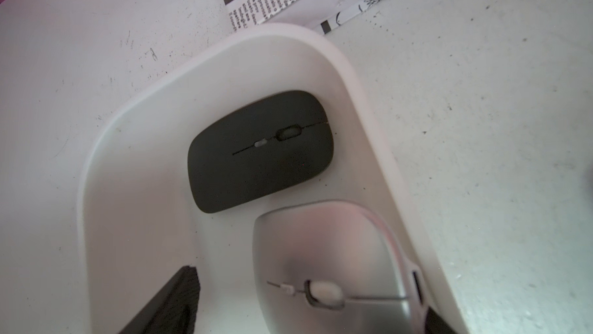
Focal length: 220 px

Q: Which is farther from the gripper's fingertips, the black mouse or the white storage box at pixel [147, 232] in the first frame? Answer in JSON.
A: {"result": "white storage box"}
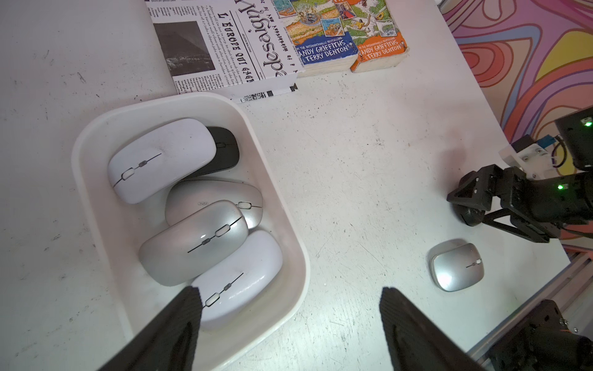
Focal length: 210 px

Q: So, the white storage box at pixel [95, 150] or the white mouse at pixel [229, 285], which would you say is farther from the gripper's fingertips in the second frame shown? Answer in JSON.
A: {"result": "white storage box"}
